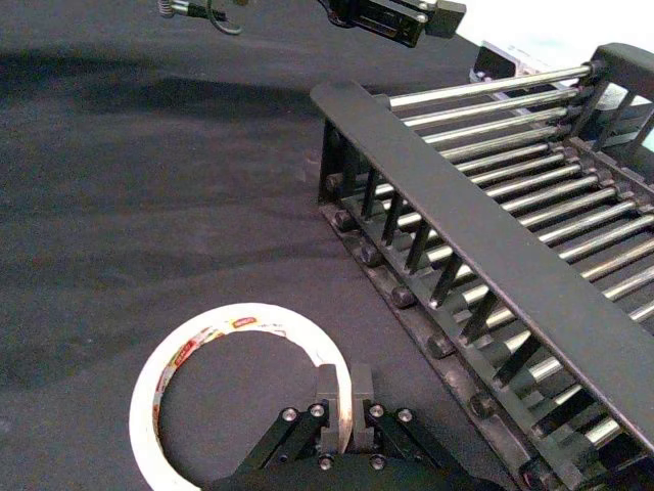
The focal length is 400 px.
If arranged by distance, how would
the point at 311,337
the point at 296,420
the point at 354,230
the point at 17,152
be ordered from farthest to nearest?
the point at 17,152
the point at 354,230
the point at 311,337
the point at 296,420

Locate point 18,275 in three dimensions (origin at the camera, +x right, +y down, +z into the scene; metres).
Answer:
(-0.168, 0.013, 0.215)

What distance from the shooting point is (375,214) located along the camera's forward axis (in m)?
0.247

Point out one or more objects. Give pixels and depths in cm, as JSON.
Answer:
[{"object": "white tape", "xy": [148, 404], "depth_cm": 16.6}, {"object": "black box", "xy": [460, 236], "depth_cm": 13.5}]

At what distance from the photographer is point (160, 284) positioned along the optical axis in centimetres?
21.9

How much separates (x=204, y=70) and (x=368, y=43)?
216 mm

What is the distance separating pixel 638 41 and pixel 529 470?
412mm

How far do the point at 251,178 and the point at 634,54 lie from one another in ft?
0.939

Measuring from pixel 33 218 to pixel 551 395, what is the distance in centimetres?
30.6

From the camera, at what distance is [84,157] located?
11.60 inches

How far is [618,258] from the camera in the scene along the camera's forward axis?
0.792 ft

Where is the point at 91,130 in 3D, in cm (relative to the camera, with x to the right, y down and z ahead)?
(-19.1, -9.7, 32.0)

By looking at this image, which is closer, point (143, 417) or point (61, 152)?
point (143, 417)

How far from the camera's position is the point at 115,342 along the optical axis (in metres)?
0.193

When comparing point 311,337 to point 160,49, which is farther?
point 160,49

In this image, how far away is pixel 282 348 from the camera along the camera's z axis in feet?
0.650

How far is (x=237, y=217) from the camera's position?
261 mm

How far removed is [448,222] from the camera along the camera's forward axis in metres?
0.139
